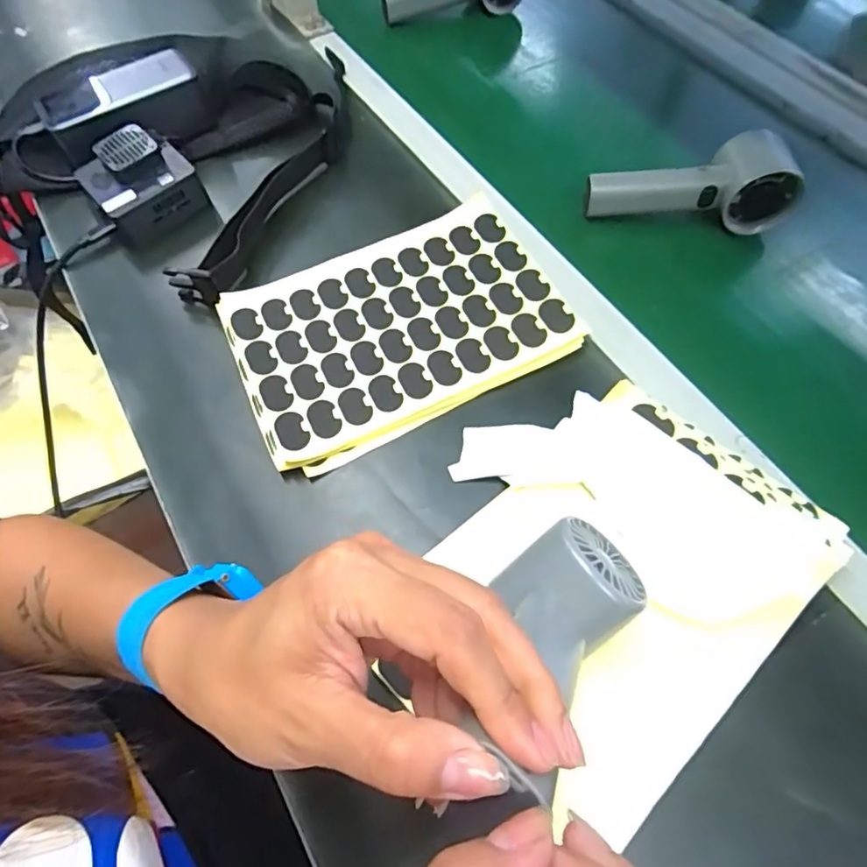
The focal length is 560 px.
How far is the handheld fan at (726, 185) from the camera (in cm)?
43.9
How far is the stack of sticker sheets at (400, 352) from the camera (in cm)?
39.6
